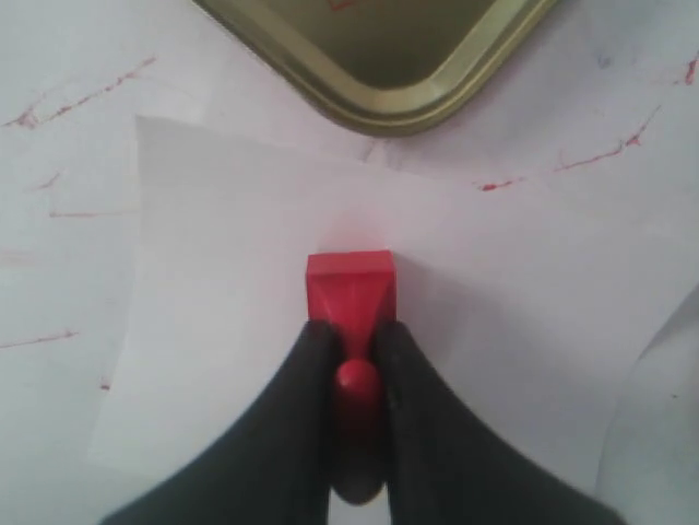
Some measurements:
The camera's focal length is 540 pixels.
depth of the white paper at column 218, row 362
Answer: Roughly 15.7 centimetres
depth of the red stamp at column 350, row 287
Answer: Roughly 11.3 centimetres
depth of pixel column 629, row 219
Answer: Roughly 14.4 centimetres
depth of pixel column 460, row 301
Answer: Roughly 15.1 centimetres
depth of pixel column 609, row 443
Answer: Roughly 16.0 centimetres
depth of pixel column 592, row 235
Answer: Roughly 14.6 centimetres
